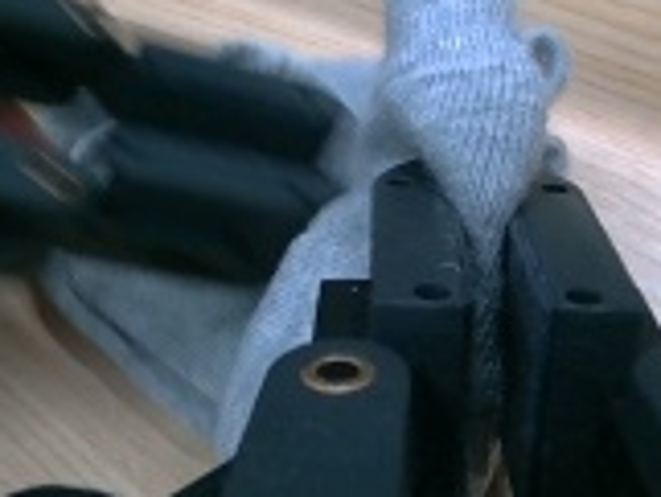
What's the camera depth reading for the spot at pixel (x=338, y=252) (m)?
0.110 metres.
What's the camera depth reading for the spot at pixel (x=141, y=59) (m)?
0.142 metres.
What's the camera depth reading for the spot at pixel (x=535, y=486) (m)?
0.079 metres.
What's the camera depth reading for the spot at pixel (x=461, y=141) (m)?
0.094 metres.
What's the camera depth reading for the spot at pixel (x=240, y=281) (m)?
0.141 metres.
